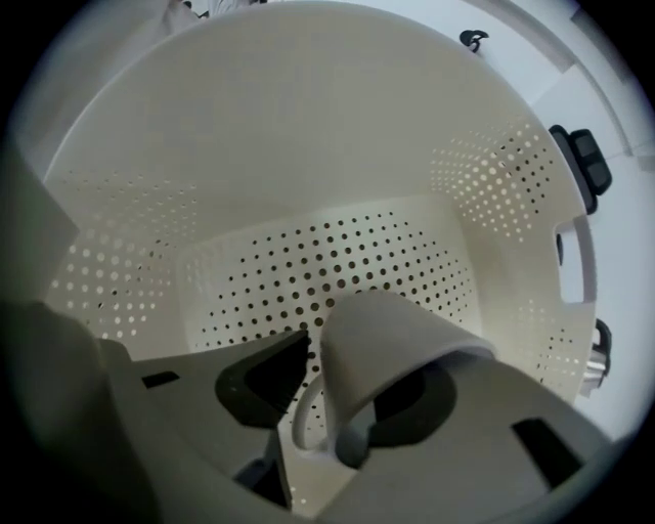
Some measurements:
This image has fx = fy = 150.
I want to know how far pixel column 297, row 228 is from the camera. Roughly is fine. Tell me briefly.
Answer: The camera is separated from pixel column 297, row 228 by 16 cm.
